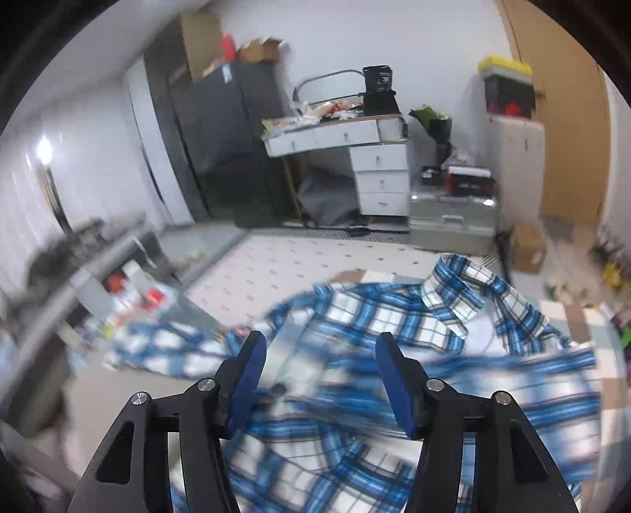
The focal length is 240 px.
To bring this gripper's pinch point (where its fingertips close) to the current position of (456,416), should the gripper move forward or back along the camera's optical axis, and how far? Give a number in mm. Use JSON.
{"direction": "back", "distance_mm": 72}

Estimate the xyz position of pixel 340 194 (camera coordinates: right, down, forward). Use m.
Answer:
(0.132, -0.539, 1.627)

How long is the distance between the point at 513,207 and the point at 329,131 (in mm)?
1164

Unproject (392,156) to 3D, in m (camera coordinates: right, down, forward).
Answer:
(0.398, -0.643, 1.203)

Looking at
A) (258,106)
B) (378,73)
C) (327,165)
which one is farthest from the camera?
(327,165)

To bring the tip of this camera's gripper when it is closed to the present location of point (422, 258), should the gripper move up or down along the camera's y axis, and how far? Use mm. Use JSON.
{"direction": "up", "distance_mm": 106}

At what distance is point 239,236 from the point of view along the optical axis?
1.931m

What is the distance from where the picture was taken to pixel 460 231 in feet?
3.403

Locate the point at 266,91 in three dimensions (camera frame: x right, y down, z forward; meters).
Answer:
(-0.416, -1.362, 1.420)

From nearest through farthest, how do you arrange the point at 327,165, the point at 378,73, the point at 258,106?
the point at 378,73
the point at 258,106
the point at 327,165

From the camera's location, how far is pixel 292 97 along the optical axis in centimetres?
156.0

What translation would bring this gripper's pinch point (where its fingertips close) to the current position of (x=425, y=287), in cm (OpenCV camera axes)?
(16.5, -1.1, 23.2)

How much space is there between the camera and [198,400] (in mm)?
65

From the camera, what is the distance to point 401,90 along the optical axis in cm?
126.7

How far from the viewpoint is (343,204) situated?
1.576 meters

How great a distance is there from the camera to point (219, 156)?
1711 millimetres

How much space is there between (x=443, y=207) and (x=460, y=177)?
0.175m

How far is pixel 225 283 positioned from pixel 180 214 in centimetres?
161.1

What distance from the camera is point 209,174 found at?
1.880m

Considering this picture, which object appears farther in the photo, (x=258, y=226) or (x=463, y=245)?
(x=258, y=226)

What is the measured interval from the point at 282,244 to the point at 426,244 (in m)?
0.942

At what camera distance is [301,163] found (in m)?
1.750

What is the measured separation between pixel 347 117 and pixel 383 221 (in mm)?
711

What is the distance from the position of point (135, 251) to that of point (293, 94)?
1.625 metres

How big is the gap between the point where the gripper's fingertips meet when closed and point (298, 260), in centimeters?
130.5

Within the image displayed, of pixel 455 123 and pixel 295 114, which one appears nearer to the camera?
pixel 455 123

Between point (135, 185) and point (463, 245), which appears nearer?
point (463, 245)
